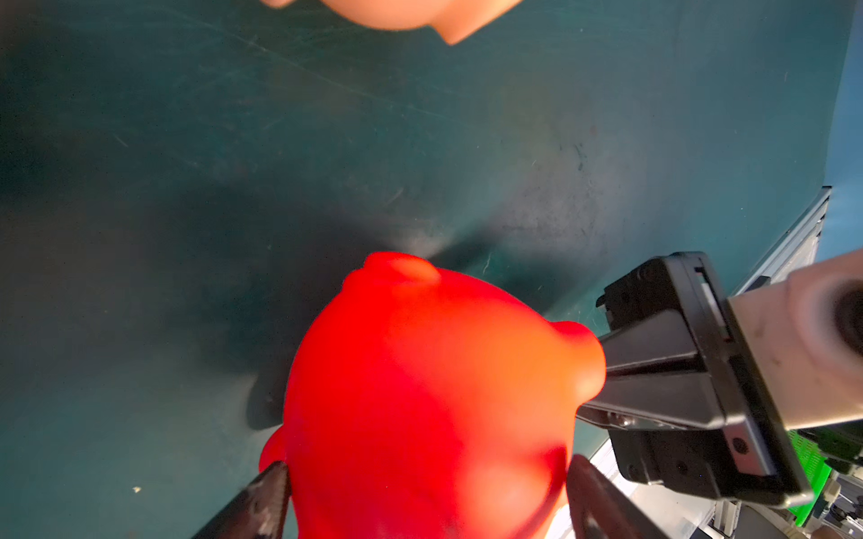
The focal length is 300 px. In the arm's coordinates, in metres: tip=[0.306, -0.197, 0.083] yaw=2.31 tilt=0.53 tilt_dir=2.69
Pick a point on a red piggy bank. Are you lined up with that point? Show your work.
Red piggy bank: at (438, 384)
Spot straight below the gripper: (427, 450)
Offset right in the image: about 0.001 m
Offset up in the image: about 0.026 m
Image right, in the arm's axes = (cos(yaw), sin(yaw)) = (cos(2.31), sin(2.31)) = (-0.674, 0.739)
Image up, in the arm's axes = (-sin(yaw), cos(yaw)) = (-0.739, -0.674)
Move = offset right * image right + offset up * image up = 0.001 * (-0.674, 0.739) + 0.026 * (-0.739, -0.674) = (-0.020, -0.017) m
Goal = tip + move = (0.306, -0.197) + (-0.020, -0.017) = (0.286, -0.214) m
Length of the move = sqrt((-0.020)^2 + (-0.017)^2) = 0.026 m
Lined up (within 0.02 m)? 0.026 >= 0.02, so no
